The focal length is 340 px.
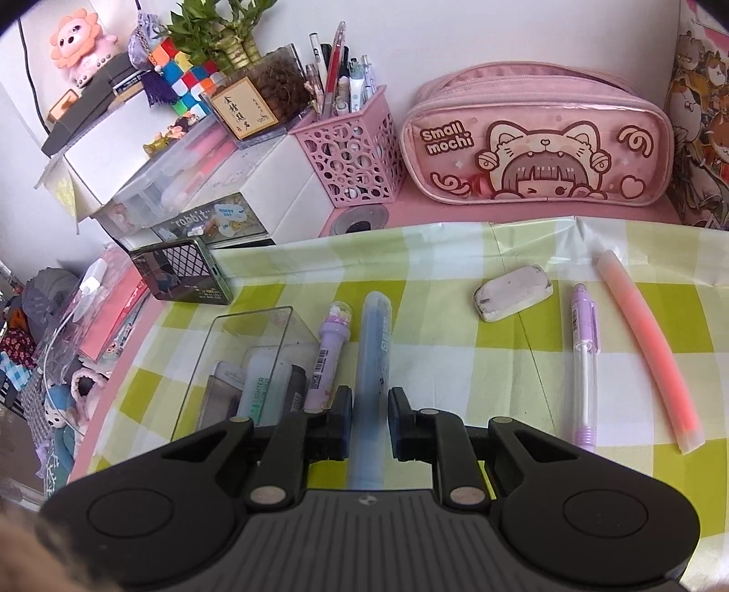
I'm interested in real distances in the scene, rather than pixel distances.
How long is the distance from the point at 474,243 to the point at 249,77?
0.230 meters

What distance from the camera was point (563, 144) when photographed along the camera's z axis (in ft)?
0.614

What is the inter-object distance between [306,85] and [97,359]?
55.9 cm

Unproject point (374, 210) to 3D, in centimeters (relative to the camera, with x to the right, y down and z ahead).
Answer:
(0.7, -10.1, 31.3)

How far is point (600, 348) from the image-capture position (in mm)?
160

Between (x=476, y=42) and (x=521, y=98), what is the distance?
0.322 ft

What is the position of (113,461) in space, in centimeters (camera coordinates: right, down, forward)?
(-25.1, 14.4, 24.3)

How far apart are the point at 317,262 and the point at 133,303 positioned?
47.2cm

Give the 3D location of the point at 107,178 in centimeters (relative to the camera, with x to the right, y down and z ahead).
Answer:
(-23.6, -12.6, 22.3)

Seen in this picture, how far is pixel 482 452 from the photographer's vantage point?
85 millimetres

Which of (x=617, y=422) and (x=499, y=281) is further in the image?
(x=499, y=281)

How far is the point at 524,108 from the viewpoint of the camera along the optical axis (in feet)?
0.580

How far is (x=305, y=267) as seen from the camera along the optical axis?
0.905ft

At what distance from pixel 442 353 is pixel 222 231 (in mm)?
207

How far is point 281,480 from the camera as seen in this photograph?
60mm

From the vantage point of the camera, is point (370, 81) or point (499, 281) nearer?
point (499, 281)

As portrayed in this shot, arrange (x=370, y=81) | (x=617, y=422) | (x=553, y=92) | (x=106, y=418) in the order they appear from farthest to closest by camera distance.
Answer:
(x=106, y=418) → (x=370, y=81) → (x=553, y=92) → (x=617, y=422)

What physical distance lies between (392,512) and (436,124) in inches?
9.31

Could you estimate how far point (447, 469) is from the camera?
0.065 meters

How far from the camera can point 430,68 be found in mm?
244

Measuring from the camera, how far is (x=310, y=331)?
0.250 m

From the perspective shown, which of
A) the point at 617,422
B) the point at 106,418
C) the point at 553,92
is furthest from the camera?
the point at 106,418

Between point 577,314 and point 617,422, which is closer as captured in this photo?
point 617,422
